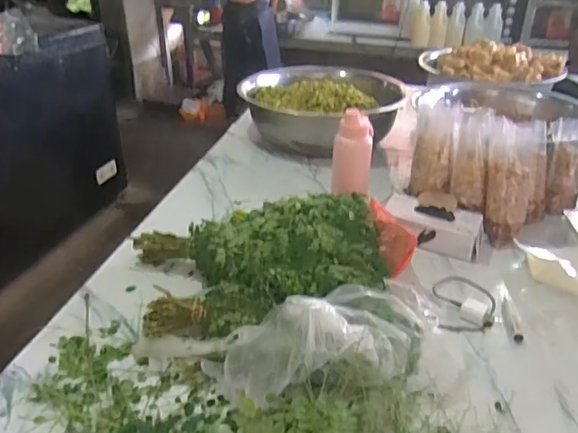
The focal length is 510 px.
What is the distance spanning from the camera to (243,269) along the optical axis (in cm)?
95.5

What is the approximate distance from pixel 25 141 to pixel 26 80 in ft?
0.803

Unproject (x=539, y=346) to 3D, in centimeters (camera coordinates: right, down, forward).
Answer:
(43.7, 22.8, 87.7)

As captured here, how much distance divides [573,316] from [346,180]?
0.547 meters

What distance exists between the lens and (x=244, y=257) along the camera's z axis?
0.968 m

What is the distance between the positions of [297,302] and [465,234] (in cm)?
48.3

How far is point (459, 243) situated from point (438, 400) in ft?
1.351

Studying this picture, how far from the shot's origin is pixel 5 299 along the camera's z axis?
2008 mm

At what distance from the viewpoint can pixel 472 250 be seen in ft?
3.578

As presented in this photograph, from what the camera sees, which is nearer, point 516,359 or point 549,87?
point 516,359

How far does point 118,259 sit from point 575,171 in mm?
1104

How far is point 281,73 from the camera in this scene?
1.791m

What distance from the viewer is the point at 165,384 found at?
0.806 m

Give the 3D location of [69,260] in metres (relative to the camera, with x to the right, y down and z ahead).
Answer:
(-1.019, 0.203, 2.388)

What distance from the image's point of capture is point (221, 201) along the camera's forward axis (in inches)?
52.49

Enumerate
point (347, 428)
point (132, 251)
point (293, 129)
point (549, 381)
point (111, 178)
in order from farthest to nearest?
1. point (111, 178)
2. point (293, 129)
3. point (132, 251)
4. point (549, 381)
5. point (347, 428)

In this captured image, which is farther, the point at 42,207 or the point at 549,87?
the point at 42,207

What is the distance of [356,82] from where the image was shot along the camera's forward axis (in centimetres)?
172.0

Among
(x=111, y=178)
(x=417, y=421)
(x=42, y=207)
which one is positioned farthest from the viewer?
(x=111, y=178)

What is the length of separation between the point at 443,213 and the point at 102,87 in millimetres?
1928

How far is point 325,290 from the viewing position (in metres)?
0.881

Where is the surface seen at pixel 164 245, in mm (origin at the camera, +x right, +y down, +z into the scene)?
(-256, 60, 1057)

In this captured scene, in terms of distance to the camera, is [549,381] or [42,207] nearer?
[549,381]
